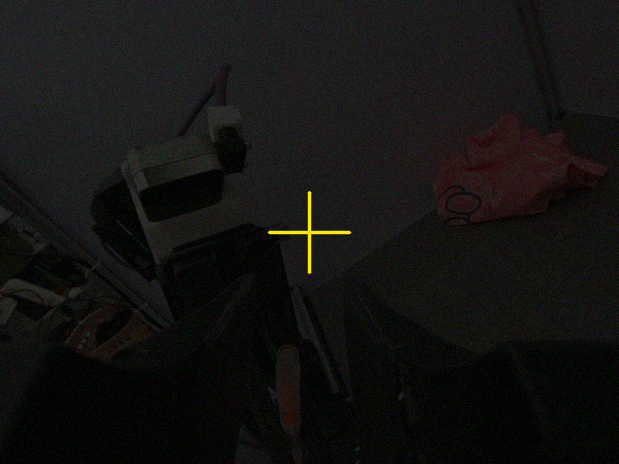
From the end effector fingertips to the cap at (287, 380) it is 4.7 centimetres.
